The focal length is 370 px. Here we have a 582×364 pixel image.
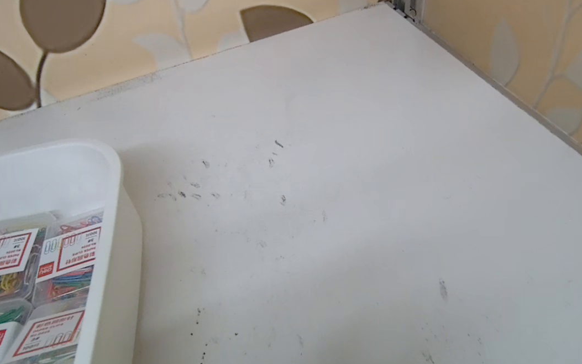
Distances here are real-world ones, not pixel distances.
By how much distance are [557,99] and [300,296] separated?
349mm

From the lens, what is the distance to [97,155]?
0.28 meters

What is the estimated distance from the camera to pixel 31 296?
26.9 centimetres

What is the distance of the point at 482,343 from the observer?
8.45 inches

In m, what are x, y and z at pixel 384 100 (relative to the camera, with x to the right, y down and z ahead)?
(0.101, -0.080, 0.392)

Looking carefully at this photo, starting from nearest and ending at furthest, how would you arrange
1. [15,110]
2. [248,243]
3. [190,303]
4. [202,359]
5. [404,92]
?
[202,359], [190,303], [248,243], [404,92], [15,110]

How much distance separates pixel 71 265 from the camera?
0.28 meters

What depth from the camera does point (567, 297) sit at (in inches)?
8.83

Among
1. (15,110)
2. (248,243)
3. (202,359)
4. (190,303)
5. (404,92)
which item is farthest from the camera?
(15,110)

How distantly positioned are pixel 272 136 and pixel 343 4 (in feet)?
0.90

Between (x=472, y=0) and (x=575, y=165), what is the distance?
26.6cm

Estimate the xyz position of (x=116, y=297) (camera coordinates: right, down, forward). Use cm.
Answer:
(-10.4, 6.5, 22.8)

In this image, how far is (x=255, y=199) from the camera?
32.5cm

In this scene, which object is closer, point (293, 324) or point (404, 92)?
point (293, 324)

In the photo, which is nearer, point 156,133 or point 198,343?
point 198,343

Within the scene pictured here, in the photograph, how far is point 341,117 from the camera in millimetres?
384

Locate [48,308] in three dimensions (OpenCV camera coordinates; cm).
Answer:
(-16.1, 8.0, 25.6)

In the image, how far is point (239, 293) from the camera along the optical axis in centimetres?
26.5

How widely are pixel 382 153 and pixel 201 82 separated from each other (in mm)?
248

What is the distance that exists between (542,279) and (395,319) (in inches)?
4.07

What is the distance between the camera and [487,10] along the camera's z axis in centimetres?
45.1

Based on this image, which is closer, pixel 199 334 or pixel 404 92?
pixel 199 334

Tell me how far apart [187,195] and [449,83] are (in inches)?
11.43
